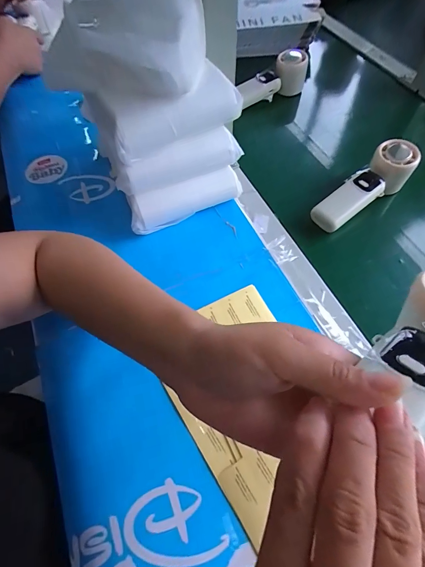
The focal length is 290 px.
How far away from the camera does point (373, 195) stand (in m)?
0.40

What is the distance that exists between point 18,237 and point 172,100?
0.20 m

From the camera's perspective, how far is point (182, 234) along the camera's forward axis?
1.389ft

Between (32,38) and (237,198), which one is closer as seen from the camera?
(237,198)

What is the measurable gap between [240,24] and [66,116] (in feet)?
1.41

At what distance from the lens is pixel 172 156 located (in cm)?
34.1

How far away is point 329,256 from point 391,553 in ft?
1.53

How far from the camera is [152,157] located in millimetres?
331

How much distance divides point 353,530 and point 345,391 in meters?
0.05

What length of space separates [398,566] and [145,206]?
368mm

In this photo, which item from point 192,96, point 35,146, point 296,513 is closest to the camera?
point 296,513

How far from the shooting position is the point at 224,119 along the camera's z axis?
1.151ft

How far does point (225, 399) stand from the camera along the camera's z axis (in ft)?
0.53

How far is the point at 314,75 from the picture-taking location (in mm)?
1492

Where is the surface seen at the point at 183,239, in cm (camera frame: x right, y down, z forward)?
(-4.2, -6.5, 43.1)

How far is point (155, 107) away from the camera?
0.30 meters

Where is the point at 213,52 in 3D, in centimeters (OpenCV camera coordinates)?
(0.2, -28.1, 35.7)

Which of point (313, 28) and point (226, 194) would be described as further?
point (313, 28)

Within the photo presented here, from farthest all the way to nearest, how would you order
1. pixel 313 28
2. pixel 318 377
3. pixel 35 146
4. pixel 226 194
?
pixel 313 28 > pixel 35 146 > pixel 226 194 > pixel 318 377

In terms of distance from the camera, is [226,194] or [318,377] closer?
[318,377]

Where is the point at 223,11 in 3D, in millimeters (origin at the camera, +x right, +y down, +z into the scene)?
(12, -294, 319)

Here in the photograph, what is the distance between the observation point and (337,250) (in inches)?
20.04
